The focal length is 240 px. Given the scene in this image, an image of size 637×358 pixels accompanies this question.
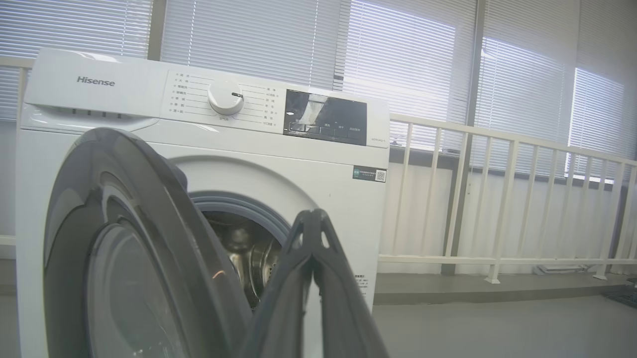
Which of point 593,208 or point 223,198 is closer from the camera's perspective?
point 223,198

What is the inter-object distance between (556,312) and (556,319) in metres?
0.09

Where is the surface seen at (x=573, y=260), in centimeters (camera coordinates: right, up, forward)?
(159.2, -53.4, 146.2)

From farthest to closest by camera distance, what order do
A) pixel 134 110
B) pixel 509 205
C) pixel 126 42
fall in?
pixel 509 205 → pixel 126 42 → pixel 134 110

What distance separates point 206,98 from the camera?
1.232 feet

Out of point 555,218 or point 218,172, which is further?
point 555,218

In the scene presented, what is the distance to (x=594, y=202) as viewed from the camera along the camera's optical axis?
4.754ft

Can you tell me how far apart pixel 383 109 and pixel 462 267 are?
1499 millimetres

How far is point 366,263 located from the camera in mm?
439

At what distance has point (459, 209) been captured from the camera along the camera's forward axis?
1334mm

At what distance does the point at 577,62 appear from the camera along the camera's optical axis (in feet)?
4.71

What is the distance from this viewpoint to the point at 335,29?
116.6 centimetres

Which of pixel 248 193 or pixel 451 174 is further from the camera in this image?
pixel 451 174

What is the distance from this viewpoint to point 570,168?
1.38 m

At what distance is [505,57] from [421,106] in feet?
1.96

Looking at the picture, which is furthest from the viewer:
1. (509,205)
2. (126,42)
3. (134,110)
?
(509,205)

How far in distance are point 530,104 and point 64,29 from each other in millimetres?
2339

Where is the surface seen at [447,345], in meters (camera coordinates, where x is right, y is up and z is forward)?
(0.518, -0.680, 0.961)

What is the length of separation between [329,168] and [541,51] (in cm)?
175.7

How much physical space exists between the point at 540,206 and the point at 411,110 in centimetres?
95.2

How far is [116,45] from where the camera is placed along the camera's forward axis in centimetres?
98.0

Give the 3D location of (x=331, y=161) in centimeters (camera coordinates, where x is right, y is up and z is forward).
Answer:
(2.3, 2.1, 41.6)

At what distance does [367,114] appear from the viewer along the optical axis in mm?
434
